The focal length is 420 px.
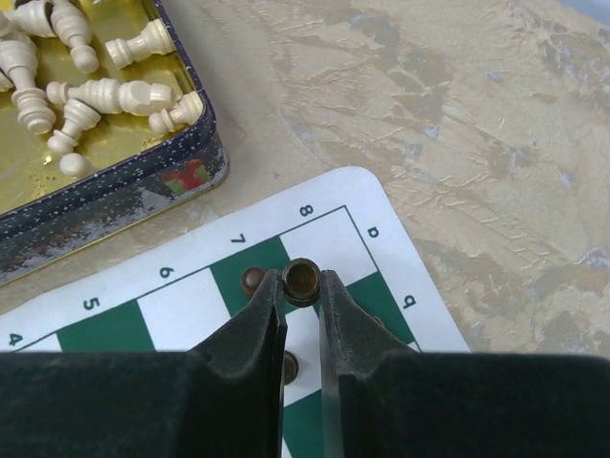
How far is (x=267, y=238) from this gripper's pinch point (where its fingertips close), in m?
0.060

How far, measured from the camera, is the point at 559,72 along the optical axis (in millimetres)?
239

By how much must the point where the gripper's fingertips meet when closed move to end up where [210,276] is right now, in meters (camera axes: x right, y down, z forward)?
(-0.045, 0.005, 0.049)

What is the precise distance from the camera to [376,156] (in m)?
0.220

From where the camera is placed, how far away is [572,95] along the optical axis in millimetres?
235

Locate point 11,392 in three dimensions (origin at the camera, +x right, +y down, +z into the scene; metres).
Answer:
(-0.023, 0.013, 0.032)

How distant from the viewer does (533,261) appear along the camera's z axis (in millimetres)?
207

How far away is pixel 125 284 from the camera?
0.196 m

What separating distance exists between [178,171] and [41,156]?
86mm

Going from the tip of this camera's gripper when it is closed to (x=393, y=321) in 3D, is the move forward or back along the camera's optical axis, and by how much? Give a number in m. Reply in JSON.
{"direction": "forward", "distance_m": 0.047}

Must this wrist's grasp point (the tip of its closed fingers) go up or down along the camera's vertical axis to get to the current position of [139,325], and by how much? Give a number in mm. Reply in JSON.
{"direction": "down", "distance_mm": 27}

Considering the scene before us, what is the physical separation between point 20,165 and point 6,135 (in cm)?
2.0

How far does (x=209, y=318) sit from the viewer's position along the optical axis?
19.4 cm

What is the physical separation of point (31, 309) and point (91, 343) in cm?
3.3

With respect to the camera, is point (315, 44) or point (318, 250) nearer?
point (318, 250)

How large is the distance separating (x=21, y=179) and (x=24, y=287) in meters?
0.054

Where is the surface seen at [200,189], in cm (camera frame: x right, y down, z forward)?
(-5.1, -1.9, 20.4)

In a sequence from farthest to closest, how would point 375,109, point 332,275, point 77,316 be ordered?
1. point 375,109
2. point 77,316
3. point 332,275

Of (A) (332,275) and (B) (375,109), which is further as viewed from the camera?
(B) (375,109)

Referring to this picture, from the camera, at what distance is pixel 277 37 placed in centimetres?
23.8

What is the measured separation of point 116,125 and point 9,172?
0.188 ft

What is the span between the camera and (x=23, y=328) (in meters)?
0.188

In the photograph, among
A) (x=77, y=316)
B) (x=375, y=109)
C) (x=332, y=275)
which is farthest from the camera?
(x=375, y=109)

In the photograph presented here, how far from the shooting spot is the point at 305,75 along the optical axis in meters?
0.232

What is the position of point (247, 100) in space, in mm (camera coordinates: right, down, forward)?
(-31, -70, 227)

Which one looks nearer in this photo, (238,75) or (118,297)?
(118,297)

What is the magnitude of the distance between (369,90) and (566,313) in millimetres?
154
